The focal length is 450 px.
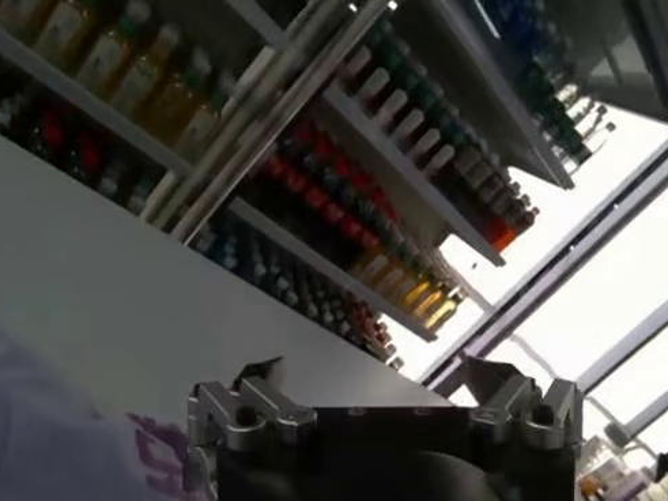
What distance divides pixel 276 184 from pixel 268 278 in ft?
0.933

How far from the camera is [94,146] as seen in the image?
104.4cm

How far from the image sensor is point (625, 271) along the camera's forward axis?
112.91 inches

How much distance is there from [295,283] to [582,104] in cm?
108.4

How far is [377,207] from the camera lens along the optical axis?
1265 mm

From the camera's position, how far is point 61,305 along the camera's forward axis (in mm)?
342

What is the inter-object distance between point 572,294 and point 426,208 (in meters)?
1.731

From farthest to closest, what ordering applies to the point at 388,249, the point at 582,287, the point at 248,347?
the point at 582,287 > the point at 388,249 > the point at 248,347

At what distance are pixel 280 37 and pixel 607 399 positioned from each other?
11.924 feet

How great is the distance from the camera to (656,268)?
290.6 centimetres

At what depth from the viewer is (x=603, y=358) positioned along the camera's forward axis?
323.3 cm

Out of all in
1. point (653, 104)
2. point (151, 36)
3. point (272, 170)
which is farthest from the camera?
point (653, 104)

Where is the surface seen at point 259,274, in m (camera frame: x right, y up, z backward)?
(-0.202, -0.065, -1.234)

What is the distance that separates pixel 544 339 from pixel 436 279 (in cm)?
197.7

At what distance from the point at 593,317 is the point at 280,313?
306.3 cm

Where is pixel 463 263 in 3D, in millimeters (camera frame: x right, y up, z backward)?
(498, -50, -1704)

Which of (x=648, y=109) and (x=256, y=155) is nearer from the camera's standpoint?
(x=256, y=155)

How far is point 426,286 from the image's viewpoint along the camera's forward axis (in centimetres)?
144.2

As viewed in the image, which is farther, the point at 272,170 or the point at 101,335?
the point at 272,170

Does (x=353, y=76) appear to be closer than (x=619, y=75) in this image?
Yes

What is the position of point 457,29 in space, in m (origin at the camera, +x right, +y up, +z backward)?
(0.303, 0.537, -1.084)

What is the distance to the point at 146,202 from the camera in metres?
1.118

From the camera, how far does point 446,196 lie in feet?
4.370
